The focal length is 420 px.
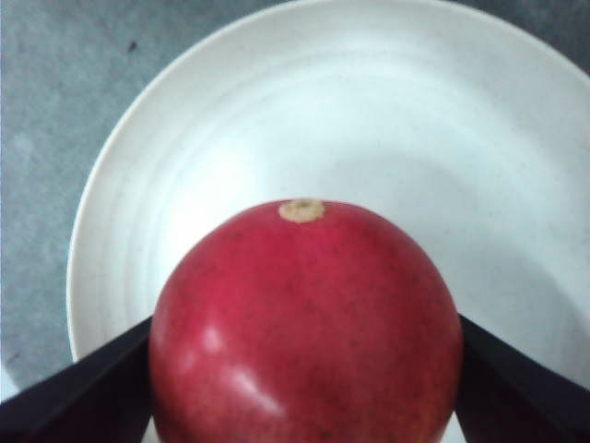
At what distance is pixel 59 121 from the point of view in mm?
197

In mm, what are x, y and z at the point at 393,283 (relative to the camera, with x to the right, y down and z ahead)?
(17, 12, 80)

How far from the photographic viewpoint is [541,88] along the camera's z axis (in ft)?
0.460

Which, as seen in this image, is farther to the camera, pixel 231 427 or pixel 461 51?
pixel 461 51

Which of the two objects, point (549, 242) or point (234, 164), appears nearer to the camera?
point (549, 242)

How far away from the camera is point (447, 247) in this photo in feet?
0.489

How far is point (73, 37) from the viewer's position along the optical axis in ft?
0.640

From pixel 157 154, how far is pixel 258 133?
40mm

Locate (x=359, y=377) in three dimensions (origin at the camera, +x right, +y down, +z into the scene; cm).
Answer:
(1.0, 2.6, 7.0)

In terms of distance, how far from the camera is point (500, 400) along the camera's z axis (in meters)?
0.086

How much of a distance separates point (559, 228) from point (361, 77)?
86 millimetres

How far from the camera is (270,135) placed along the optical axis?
0.167 meters

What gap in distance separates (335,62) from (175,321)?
118 mm

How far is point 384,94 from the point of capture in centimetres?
15.5

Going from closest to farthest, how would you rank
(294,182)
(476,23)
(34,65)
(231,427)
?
(231,427) → (476,23) → (294,182) → (34,65)

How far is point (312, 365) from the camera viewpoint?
0.070 meters

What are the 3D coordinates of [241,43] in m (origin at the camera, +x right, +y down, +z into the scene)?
(-0.022, -0.063, 0.149)

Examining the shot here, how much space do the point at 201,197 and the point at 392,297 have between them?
0.360 feet

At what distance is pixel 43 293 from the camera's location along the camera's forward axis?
7.86 inches

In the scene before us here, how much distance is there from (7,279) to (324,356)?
20.1cm

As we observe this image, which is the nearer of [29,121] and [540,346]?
[540,346]

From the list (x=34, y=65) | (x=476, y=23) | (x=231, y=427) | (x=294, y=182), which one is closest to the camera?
(x=231, y=427)

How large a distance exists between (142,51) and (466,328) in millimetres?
171
